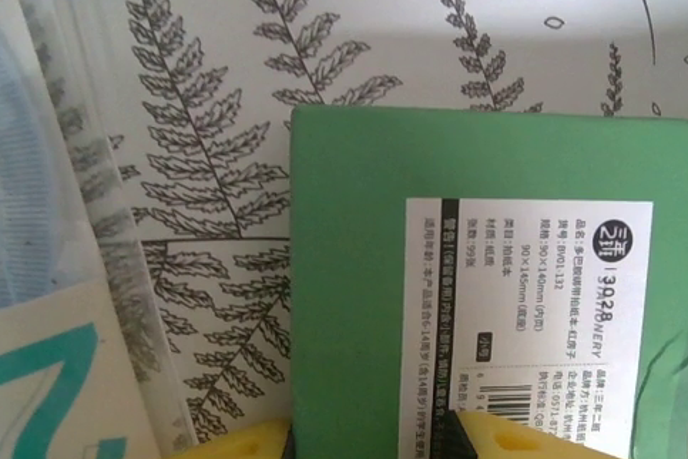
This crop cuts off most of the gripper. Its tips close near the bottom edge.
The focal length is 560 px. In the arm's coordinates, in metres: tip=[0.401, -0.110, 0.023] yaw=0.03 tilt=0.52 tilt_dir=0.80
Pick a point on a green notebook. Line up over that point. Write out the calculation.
Green notebook: pixel (597, 281)
Spot straight below the gripper: (380, 442)
Offset right in the picture ≈ 0.034 m
Offset up in the picture ≈ 0.026 m
Picture right, in the arm's axes = (cos(yaw), sin(yaw)) = (cos(0.03), sin(0.03)) = (1.000, 0.030)
Picture up, in the arm's axes = (-sin(yaw), cos(yaw)) = (-0.030, 1.000)
Move = offset right * picture right + offset up * picture up = 0.034 * (1.000, 0.030) + 0.026 * (-0.030, 1.000) = (0.033, 0.027) m
Target = tip + move = (0.401, -0.110) + (0.033, 0.027) = (0.434, -0.083) m
Distance to move = sqrt(0.033^2 + 0.027^2) = 0.043 m
Lined up before the move (within 0.02 m)? 0.043 >= 0.02, so no
